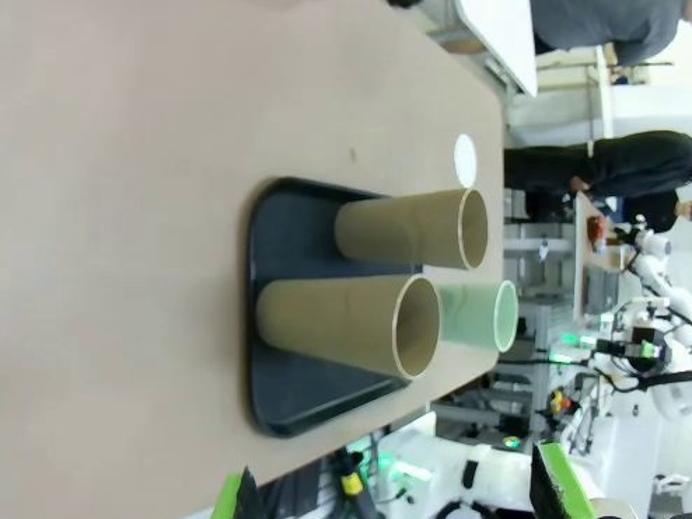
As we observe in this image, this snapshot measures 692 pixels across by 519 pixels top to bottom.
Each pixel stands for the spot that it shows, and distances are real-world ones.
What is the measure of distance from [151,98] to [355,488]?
689 mm

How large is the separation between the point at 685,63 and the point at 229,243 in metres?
3.717

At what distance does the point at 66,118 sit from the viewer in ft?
1.041

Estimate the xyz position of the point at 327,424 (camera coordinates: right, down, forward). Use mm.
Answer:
(-23, 188, 564)

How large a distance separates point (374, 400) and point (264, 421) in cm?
19.6

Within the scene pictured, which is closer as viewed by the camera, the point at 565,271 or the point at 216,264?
the point at 216,264

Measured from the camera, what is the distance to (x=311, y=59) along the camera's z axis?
21.15 inches

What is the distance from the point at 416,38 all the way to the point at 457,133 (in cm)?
19.7

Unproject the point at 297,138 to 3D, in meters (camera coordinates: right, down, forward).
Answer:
(-0.051, -0.127, 0.522)

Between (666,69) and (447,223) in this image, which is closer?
(447,223)

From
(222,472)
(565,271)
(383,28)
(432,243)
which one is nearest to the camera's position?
(222,472)

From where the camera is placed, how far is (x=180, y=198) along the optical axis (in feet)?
1.329

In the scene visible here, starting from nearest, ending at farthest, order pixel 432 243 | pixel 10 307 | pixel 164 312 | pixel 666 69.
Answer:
1. pixel 10 307
2. pixel 164 312
3. pixel 432 243
4. pixel 666 69

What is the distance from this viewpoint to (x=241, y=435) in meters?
0.460

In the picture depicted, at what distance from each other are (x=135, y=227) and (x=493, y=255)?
797 millimetres

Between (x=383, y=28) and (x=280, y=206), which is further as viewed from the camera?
(x=383, y=28)

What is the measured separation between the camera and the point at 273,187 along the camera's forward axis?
0.485 m

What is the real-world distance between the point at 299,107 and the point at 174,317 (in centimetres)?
25.8

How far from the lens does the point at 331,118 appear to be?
0.568m

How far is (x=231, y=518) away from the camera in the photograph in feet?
0.339

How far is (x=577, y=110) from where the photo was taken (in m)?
3.332

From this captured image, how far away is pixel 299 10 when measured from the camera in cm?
51.7

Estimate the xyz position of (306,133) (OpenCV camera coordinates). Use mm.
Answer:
(-43, -134, 533)
